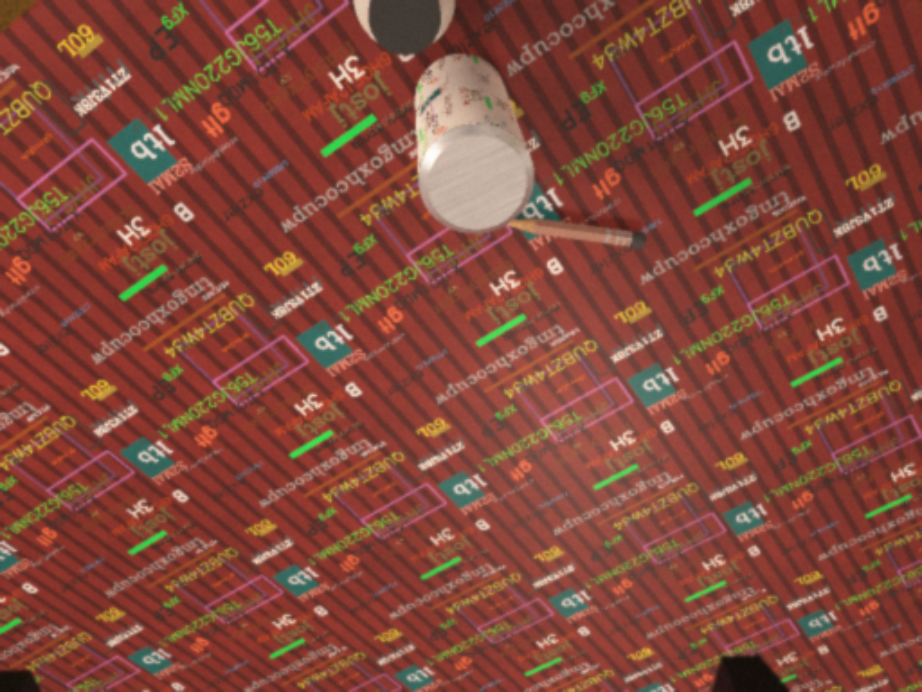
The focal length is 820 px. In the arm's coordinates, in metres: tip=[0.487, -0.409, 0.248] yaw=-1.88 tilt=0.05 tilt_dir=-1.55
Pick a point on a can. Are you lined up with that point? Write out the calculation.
Can: pixel (470, 146)
Going straight down, the gripper lands at: (396, 47)
Offset right in the picture ≈ 0.031 m
Offset up in the picture ≈ -0.035 m
Picture right, in the arm's axes = (cos(yaw), sin(yaw)) = (cos(-1.88), sin(-1.88)) = (-0.304, -0.953)
Picture up, in the arm's axes = (-sin(yaw), cos(yaw)) = (0.953, -0.304)
Move = offset right × picture right + offset up × picture up = 0.031 × (-0.304, -0.953) + (-0.035) × (0.953, -0.304) = (-0.043, -0.019) m
Goal = tip + move = (0.487, -0.409) + (-0.043, -0.019) = (0.444, -0.428) m
Distance to move = √((-0.043)² + (-0.019)²) = 0.047 m
Lined up (within 0.02 m)? 0.047 ≥ 0.02, so no
